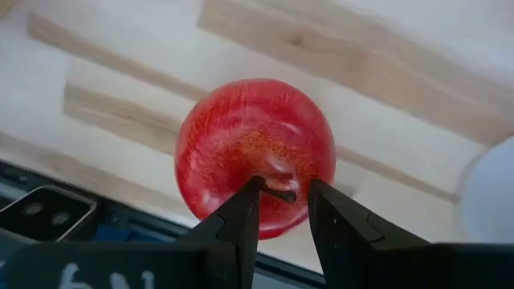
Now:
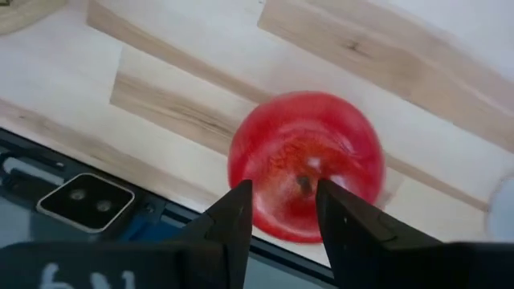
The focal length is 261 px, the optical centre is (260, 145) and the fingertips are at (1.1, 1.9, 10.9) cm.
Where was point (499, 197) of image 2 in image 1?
[467, 188]
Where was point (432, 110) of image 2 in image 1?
[386, 101]
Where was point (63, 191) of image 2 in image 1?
[18, 206]
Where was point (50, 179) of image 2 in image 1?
[12, 195]
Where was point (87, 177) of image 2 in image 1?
[43, 190]
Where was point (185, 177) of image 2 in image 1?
[147, 184]
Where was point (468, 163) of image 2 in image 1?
[431, 154]
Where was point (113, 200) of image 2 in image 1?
[71, 212]
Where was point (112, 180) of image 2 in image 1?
[74, 191]
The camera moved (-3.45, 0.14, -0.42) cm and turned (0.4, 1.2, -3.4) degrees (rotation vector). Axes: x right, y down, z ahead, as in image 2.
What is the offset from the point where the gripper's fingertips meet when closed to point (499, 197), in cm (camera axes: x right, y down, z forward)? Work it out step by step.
Match in image 1: (467, 188)
Lens distortion: small
With the camera's turn undone = (467, 188) rotated by (-0.4, -1.2, 3.4) degrees = (456, 201)
Shift in x = 456 - 499 = -43 px
Pixels from centre = 456 - 260 = 196 px
Depth = (focal length · move right - pixels from centre · move ahead) / shift = (261 · (-3.45) - 196 · (-0.42)) / (-43) = (-900.45 - (-82.32)) / (-43) = -818.13 / (-43) = 19.0 cm
Right of the camera ≈ 17.7 cm
Down from the camera ≈ 3.8 cm
Offset = (right, down, depth) - fingertips = (17.7, 3.8, 19.0) - (1.1, 1.9, 10.9) = (16.6, 1.9, 8.1) cm
Between the fingers? no
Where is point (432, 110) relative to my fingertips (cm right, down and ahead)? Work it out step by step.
Match in image 1: (386, 101)
Lens distortion: small
With the camera's turn undone = (386, 101) rotated by (-0.4, -1.2, 3.4) degrees = (381, 111)
Shift in x = 381 - 432 = -51 px
Pixels from centre = 381 - 260 = 121 px
Depth = (focal length · move right - pixels from centre · move ahead) / shift = (261 · (-3.45) - 121 · (-0.42)) / (-51) = (-900.45 - (-50.82)) / (-51) = -849.63 / (-51) = 16.7 cm
Right of the camera ≈ 11.2 cm
Down from the camera ≈ -2.3 cm
Offset = (right, down, depth) - fingertips = (11.2, -2.3, 16.7) - (1.1, 1.9, 10.9) = (10.1, -4.2, 5.8) cm
Between the fingers? no
